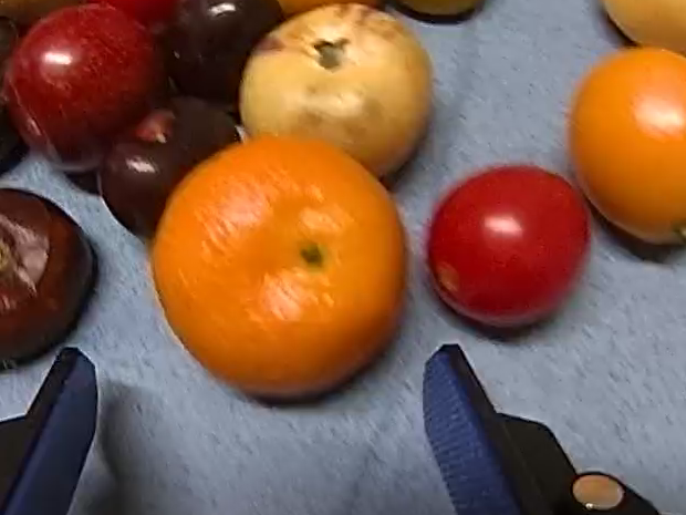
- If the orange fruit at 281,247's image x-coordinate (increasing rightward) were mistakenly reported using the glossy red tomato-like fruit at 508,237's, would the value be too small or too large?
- Too large
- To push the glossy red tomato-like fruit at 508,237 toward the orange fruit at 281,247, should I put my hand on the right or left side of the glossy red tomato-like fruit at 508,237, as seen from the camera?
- Right
